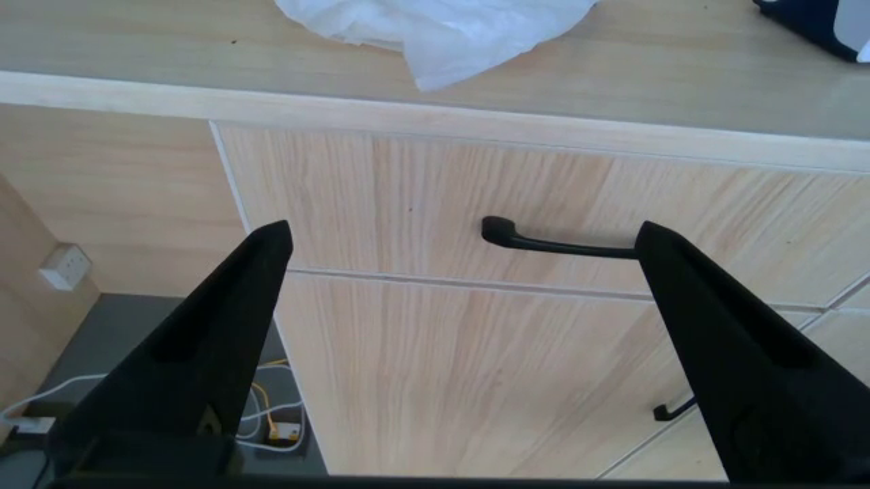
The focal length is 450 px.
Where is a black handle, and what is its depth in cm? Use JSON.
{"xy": [558, 246], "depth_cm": 30.0}
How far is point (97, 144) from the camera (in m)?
0.801
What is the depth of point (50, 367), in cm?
103.2
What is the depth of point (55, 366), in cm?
104.3
